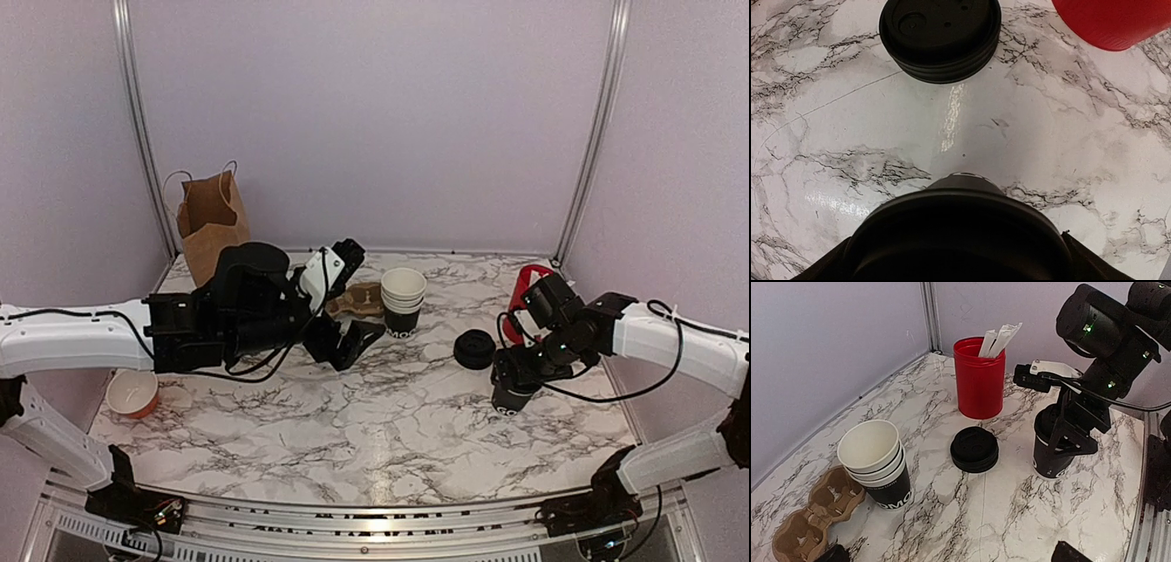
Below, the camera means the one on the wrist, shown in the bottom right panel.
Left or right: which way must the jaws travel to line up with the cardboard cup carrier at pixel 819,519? It's left for the cardboard cup carrier at pixel 819,519.
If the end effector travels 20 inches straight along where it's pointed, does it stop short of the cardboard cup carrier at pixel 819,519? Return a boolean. False
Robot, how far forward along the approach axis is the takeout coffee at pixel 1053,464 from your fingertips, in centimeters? The takeout coffee at pixel 1053,464: 24.1 centimeters.
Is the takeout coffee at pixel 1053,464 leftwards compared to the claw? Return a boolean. False
